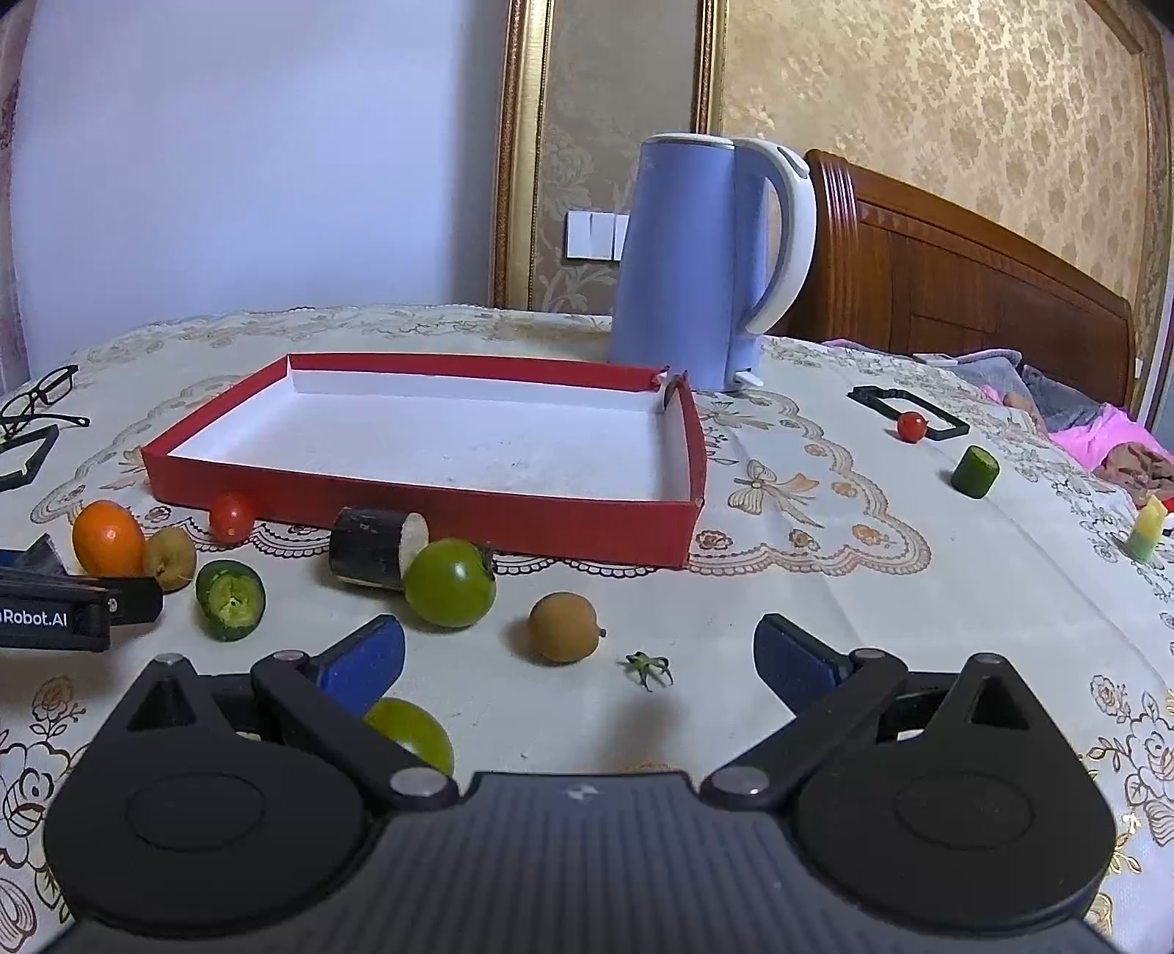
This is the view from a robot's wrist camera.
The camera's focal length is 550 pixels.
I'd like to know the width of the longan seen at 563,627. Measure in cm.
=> 2.6 cm
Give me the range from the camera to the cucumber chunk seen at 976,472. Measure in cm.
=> 33.2 cm
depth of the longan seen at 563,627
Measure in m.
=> 0.190 m
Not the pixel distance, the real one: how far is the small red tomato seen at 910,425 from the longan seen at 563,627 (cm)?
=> 38.4 cm
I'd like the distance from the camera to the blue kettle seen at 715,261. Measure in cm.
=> 43.0 cm
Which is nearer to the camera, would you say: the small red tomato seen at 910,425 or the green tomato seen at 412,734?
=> the green tomato
